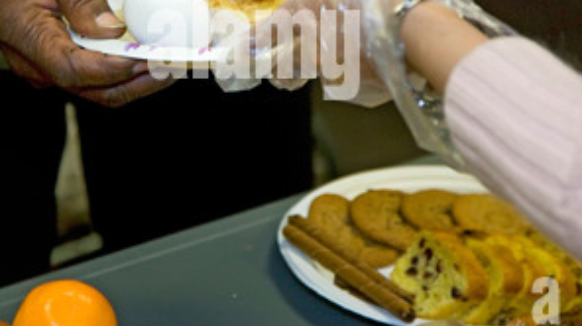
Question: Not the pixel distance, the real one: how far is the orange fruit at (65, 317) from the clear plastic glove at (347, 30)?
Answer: 29.3cm

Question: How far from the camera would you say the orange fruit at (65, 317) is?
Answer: 106.5cm

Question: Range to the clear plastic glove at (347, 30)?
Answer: 101.3cm

